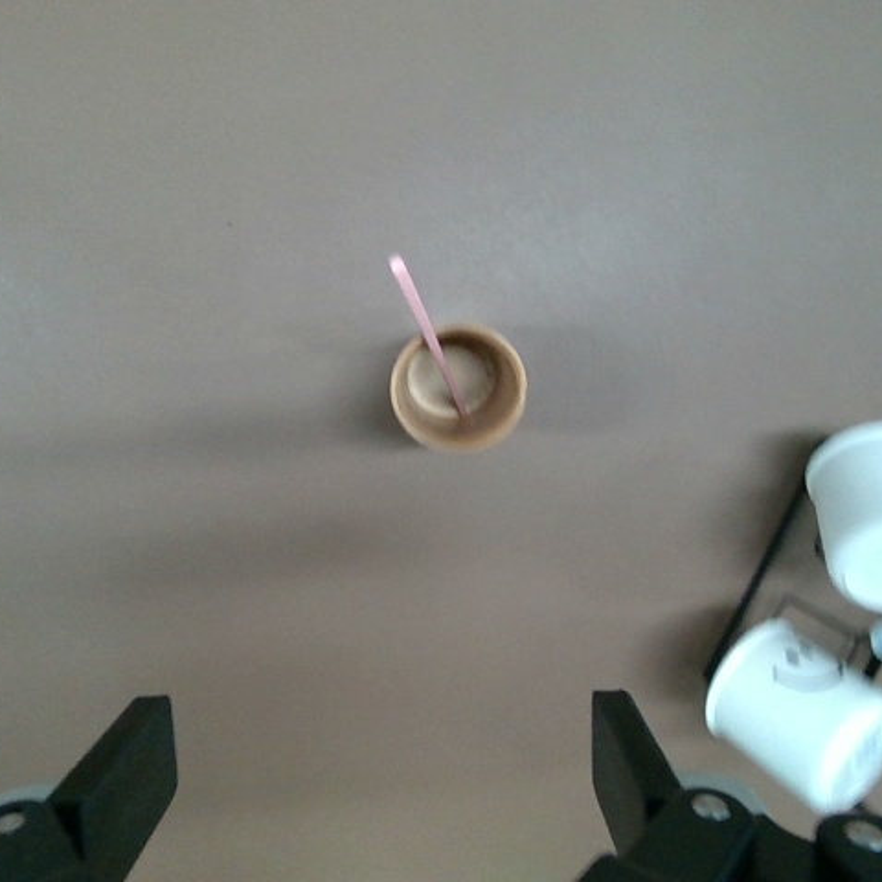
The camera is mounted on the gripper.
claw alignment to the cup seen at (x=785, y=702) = right: 244 millimeters, then down: 143 millimeters
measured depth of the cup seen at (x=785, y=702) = 461 millimeters
